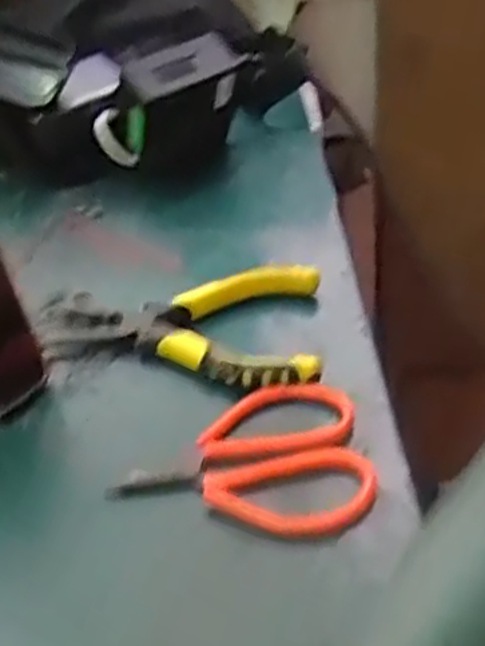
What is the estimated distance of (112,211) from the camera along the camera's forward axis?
1.870ft

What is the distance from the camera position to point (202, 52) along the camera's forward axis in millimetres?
559

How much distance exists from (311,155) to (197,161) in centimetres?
7.9

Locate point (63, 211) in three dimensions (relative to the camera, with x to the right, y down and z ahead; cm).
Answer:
(-11.7, -7.2, 55.9)

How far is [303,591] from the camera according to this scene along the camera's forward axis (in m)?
0.382

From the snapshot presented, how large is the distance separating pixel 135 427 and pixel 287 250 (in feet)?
0.514

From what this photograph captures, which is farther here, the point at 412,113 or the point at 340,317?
the point at 412,113

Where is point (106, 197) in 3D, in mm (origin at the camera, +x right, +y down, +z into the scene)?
(-91, -84, 576)

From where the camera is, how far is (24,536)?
0.398 m

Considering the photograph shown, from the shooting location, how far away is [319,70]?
2.677ft

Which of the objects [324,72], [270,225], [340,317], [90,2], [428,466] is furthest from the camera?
[428,466]

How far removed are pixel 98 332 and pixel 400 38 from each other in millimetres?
494

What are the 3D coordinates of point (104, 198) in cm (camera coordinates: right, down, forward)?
(-9.2, -8.3, 57.5)

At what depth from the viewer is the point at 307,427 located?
1.336 feet

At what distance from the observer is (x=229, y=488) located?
38.3 cm

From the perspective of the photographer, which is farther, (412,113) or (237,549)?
(412,113)

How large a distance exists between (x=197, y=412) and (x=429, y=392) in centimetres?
63.2

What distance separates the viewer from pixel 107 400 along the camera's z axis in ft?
1.465

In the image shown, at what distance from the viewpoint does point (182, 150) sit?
0.596 m

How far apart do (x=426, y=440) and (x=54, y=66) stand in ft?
2.183

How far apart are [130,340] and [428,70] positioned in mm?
528

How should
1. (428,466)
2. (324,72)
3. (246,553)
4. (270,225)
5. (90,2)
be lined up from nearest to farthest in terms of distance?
(246,553) < (270,225) < (90,2) < (324,72) < (428,466)

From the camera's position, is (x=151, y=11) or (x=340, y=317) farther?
(x=151, y=11)
